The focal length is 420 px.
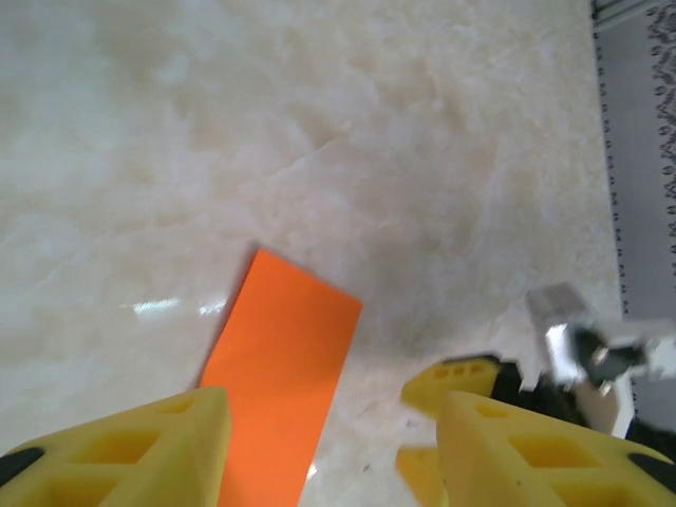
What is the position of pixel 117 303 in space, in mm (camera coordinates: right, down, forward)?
(-114, 25, 220)

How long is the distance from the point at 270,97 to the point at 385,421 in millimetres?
254

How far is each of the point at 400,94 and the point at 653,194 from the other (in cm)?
50.5

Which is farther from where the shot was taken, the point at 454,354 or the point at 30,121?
the point at 454,354

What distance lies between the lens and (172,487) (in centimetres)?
6.3

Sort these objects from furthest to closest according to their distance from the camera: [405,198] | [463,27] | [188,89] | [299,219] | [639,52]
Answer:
[639,52], [463,27], [405,198], [299,219], [188,89]

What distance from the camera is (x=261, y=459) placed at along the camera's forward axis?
0.263 m

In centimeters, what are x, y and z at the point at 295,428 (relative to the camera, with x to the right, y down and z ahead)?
(-2.4, 11.5, 27.8)

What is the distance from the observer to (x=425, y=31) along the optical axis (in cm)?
37.5

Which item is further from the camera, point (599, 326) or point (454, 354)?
point (454, 354)

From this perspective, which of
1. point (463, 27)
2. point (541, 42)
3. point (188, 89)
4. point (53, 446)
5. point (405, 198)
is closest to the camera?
point (53, 446)

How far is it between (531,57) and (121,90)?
455 millimetres

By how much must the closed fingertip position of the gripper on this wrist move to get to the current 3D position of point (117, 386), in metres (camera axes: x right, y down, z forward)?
(-0.114, 0.034, 0.125)

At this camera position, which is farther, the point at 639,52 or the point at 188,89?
the point at 639,52

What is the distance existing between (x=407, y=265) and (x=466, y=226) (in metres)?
0.089

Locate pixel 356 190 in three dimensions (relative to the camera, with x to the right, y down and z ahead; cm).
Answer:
(1.9, -5.1, 31.9)

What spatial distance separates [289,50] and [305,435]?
0.267 m

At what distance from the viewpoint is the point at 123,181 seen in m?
0.225

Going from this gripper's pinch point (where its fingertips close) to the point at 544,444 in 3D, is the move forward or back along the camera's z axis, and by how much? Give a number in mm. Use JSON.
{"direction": "back", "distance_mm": 23}

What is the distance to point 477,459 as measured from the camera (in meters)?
0.070

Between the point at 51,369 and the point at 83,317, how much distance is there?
0.028 metres

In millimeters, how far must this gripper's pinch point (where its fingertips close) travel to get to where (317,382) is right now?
203

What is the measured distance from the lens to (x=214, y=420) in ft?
0.274

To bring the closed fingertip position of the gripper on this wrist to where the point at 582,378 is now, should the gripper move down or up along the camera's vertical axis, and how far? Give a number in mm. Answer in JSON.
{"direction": "down", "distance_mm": 21}

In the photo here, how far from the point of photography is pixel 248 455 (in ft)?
0.848

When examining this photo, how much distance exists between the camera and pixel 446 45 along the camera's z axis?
0.392 metres

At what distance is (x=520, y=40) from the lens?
469 millimetres
